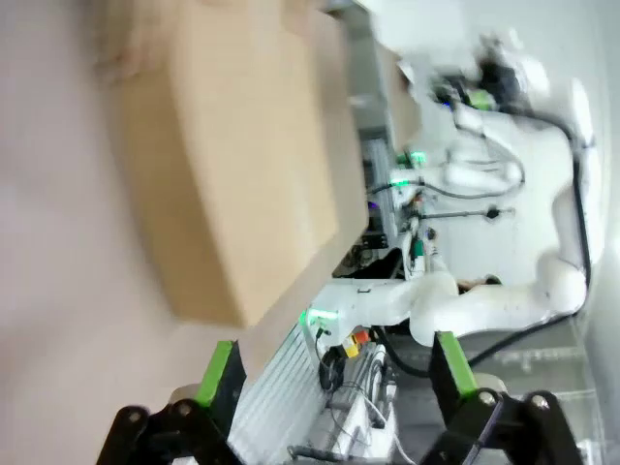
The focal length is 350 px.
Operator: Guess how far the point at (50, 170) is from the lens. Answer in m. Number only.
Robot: 0.240
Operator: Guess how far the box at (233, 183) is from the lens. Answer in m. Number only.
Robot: 0.321
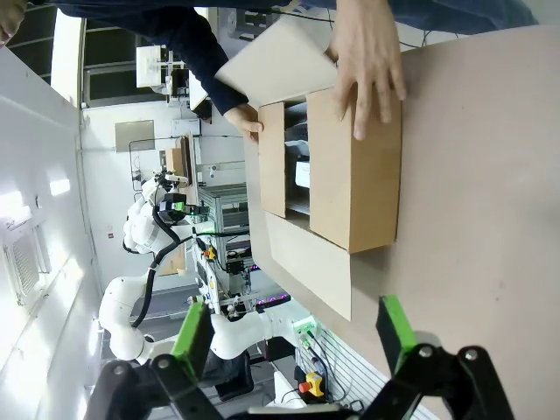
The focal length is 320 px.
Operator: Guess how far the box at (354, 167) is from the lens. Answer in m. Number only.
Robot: 0.427
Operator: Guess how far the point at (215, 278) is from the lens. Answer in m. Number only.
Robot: 2.461
